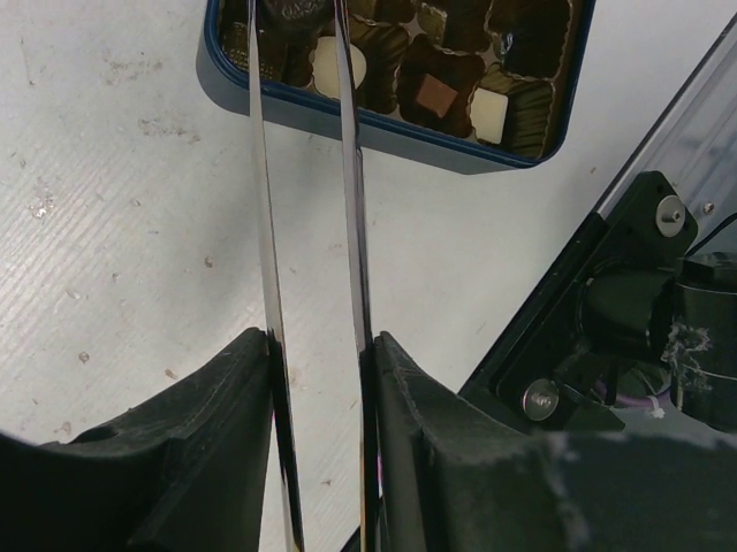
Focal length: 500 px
### What's the depth to the spot at (x=86, y=58)? I need it in meters.
0.226 meters

### depth check: the spot at (x=4, y=37) beyond the spot at (x=420, y=374)? (Y/N)
Y

### Which is the more distant of the spot at (x=1, y=230) and the spot at (x=158, y=488)?
the spot at (x=1, y=230)

### Distance from the spot at (x=176, y=303) to the spot at (x=158, y=488)? I need it in meters.
0.213 meters

